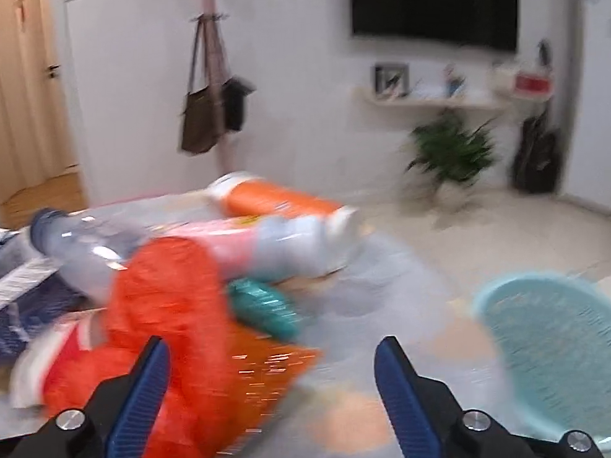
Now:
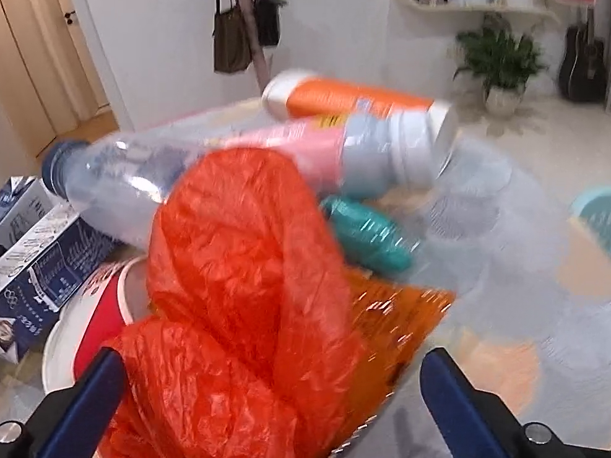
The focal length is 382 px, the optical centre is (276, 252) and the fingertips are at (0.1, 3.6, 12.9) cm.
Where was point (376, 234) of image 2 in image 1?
[271, 307]
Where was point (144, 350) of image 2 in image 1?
[98, 365]
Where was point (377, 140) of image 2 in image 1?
[279, 238]
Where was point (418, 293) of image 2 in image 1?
[295, 350]
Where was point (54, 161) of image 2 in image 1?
[38, 224]
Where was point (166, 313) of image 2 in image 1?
[115, 343]
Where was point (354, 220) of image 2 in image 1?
[254, 296]
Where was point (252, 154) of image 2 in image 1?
[185, 242]
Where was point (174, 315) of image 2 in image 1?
[120, 344]
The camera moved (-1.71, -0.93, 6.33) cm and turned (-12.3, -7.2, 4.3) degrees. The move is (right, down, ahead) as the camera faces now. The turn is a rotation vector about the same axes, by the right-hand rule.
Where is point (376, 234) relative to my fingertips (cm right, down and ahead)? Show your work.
In image 1: (271, 307)
Lens distortion: small
With the camera's turn undone = (271, 307) rotated by (12.3, 7.2, -4.3) degrees = (320, 223)
Shift in x = 320 - 376 = -56 px
Pixels from centre = 320 - 276 = 44 px
Depth = (focal length × move right - pixels from centre × move ahead) / shift = (382 × (-1.71) - 44 × 6.33) / (-56) = (-653.22 - 278.52) / (-56) = -931.74 / (-56) = 16.6 cm
Right of the camera ≈ 4.5 cm
Down from the camera ≈ -0.8 cm
From the fingertips = (right, down, depth) - fingertips = (4.5, -0.8, 16.6) - (0.1, 3.6, 12.9) = (4.4, -4.4, 3.7) cm
Would the fingertips close on that exact spot? no
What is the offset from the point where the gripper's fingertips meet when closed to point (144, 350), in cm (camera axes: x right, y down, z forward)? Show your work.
In image 1: (98, 365)
Lens distortion: too large to triangulate
Depth ≈ 11.1 cm
Right of the camera ≈ -4.1 cm
Down from the camera ≈ 3.1 cm
From the fingertips = (right, down, depth) - fingertips = (-4.1, 3.1, 11.1) - (0.1, 3.6, 12.9) = (-4.2, -0.5, -1.8) cm
Would the fingertips close on that exact spot? maybe
